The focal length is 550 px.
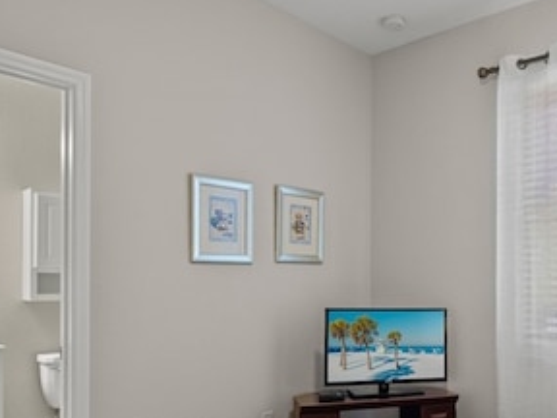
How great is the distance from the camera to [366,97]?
3720 mm

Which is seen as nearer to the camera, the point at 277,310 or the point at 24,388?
the point at 277,310

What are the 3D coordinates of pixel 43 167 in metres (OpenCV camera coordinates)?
(-1.57, -0.25, 4.36)

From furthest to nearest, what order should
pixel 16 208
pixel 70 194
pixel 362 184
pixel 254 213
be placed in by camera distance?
pixel 16 208 → pixel 362 184 → pixel 254 213 → pixel 70 194

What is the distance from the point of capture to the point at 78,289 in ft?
8.01

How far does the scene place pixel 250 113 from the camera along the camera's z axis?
3.13 meters

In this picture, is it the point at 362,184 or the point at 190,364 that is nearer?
the point at 190,364

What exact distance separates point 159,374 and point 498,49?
244 centimetres

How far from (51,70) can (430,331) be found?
2126 mm

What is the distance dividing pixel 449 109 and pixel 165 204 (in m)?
1.69

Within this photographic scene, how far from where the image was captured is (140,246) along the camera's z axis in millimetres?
2676

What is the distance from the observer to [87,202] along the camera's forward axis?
2.51m

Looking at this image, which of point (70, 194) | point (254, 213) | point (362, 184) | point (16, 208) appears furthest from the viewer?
point (16, 208)

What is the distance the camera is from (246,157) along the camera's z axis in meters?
3.09

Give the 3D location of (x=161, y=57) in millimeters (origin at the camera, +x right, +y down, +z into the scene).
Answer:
(-497, -677, 2834)

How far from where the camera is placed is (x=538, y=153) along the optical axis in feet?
8.78

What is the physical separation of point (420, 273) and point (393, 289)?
0.23m

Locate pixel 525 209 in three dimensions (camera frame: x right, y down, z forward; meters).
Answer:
(1.28, 0.00, 2.69)

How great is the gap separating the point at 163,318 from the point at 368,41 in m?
2.11

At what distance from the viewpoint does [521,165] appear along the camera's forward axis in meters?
2.74

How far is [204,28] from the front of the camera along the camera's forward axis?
300 centimetres

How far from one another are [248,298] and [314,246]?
0.55m
